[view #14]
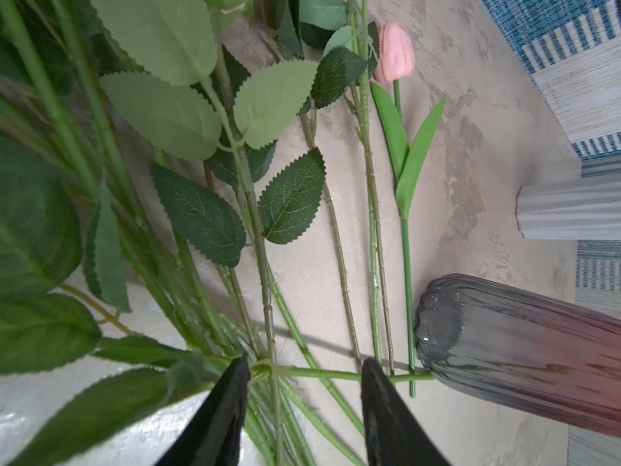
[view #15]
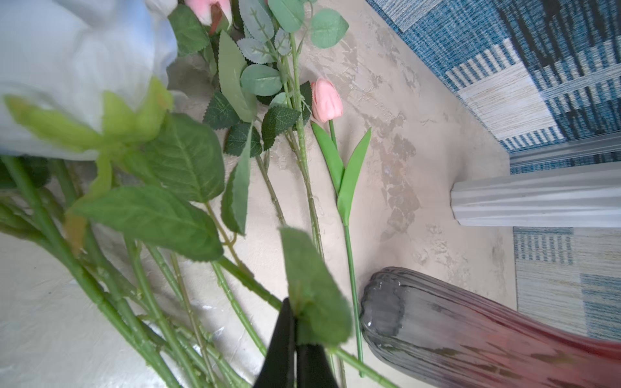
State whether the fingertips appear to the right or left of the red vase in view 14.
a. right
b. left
b.
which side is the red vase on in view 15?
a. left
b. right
b.
